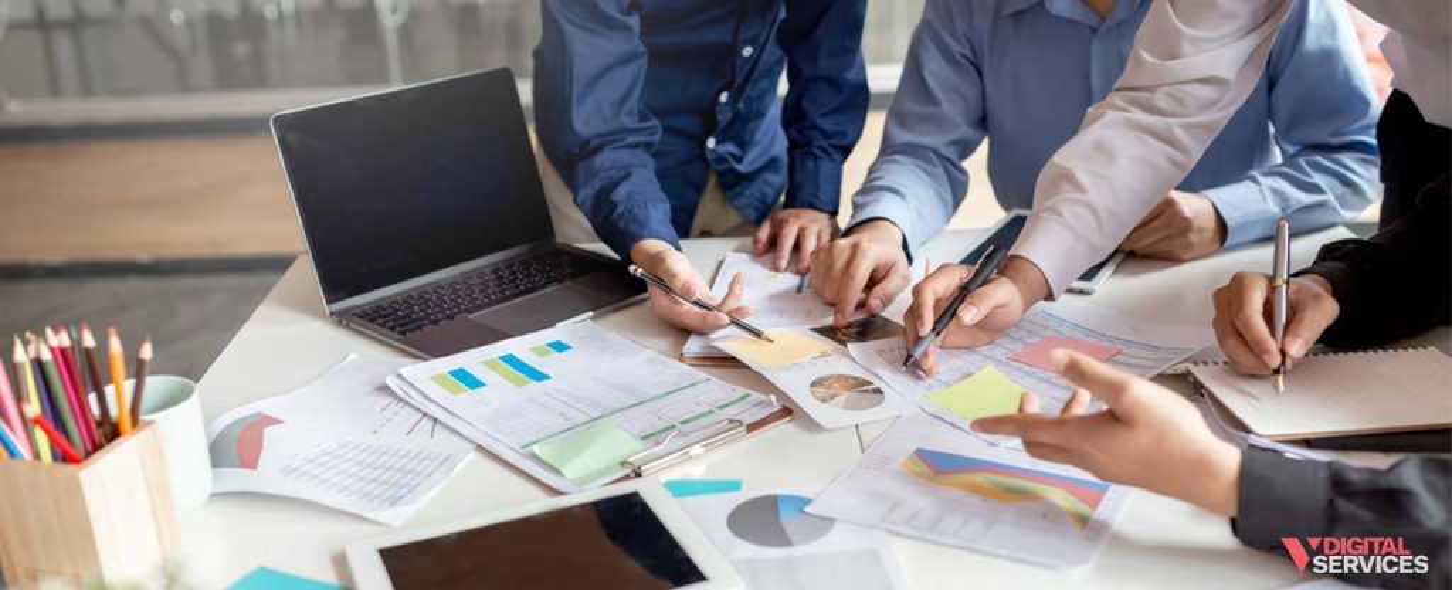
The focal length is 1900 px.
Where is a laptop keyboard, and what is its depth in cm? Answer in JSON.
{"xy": [477, 291], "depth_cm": 181.3}
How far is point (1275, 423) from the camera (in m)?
1.438
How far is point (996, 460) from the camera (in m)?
1.428
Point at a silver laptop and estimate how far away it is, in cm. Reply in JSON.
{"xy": [437, 219], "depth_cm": 186.2}
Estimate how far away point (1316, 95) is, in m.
1.952
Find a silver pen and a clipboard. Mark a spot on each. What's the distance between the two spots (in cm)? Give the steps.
Silver pen: at (1281, 295), depth ≈ 153.7 cm
Clipboard: at (704, 446), depth ≈ 146.4 cm
Gap across the image ≈ 48.2 cm
Depth gap = 153.7 − 146.4 = 7.3 cm
Distance = √(gap across the image² + depth gap²) = √(48.2² + 7.3²) = 48.7 cm
